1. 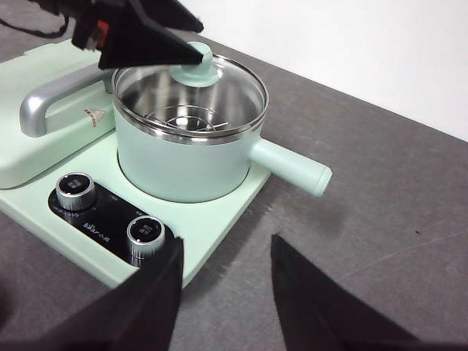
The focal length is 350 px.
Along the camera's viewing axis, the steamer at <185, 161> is 13 inches out.
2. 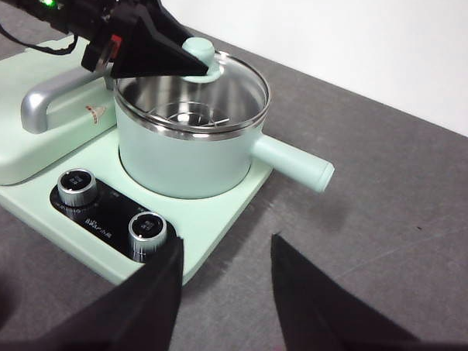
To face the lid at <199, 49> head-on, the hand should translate 1 inch to the left and 2 inches up.
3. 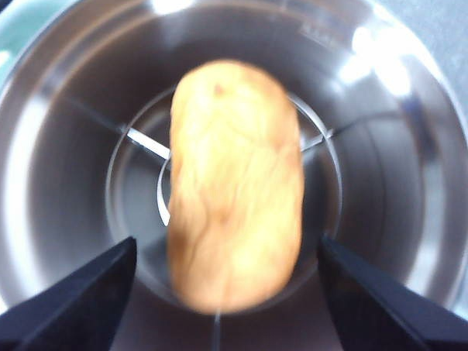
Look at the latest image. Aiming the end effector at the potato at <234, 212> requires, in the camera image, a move up.
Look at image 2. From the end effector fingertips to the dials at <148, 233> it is 8 inches.
